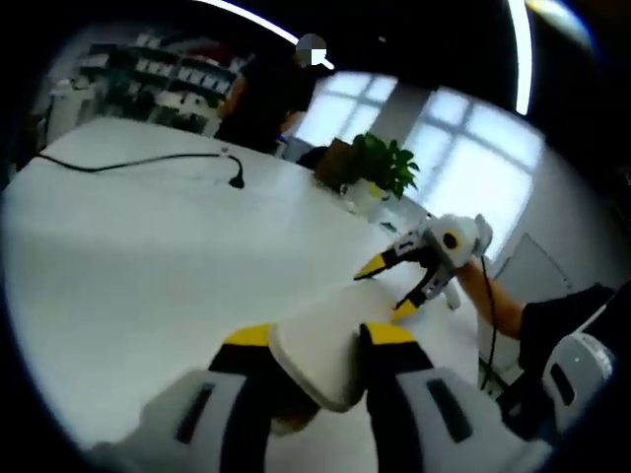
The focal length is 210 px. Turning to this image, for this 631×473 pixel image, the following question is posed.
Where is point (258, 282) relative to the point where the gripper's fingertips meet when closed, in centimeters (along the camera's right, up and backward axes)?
(-6.6, -0.2, -9.1)

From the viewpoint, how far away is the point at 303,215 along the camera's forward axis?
1.563 ft

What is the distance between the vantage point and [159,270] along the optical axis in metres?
0.148

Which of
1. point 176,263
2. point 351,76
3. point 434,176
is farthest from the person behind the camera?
point 351,76

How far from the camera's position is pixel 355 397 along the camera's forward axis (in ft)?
0.238

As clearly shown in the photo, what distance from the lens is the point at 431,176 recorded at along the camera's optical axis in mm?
2255

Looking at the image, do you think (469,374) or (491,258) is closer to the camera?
(469,374)

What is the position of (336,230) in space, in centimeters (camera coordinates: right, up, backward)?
(3.7, 1.0, -50.5)

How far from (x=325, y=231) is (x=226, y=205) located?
22.4cm

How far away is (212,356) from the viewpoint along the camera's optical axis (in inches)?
4.55

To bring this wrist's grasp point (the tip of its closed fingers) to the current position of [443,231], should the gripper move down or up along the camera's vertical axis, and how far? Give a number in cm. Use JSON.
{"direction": "up", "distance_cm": 5.5}

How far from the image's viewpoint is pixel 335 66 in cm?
330.5

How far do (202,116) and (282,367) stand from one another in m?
3.009

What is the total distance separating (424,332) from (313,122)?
4.069 metres

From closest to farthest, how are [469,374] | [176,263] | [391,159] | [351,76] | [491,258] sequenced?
[176,263] < [469,374] < [391,159] < [491,258] < [351,76]

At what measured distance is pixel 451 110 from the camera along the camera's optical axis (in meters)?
1.998

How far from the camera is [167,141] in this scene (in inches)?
18.00

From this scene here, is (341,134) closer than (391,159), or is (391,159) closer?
(391,159)

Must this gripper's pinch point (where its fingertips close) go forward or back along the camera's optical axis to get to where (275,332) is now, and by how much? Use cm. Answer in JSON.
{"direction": "back", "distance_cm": 4.0}

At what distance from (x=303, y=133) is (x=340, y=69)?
165.7 centimetres

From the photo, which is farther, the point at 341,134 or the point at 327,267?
the point at 341,134

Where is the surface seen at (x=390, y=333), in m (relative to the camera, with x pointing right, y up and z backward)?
(0.036, -0.052, -0.095)

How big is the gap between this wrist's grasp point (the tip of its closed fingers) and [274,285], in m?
0.113

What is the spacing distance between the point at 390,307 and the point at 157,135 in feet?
2.577

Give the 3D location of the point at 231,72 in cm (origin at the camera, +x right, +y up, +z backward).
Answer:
(-190.8, 342.8, -306.2)

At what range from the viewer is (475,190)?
1877 mm

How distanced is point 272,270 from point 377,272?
14.1 centimetres
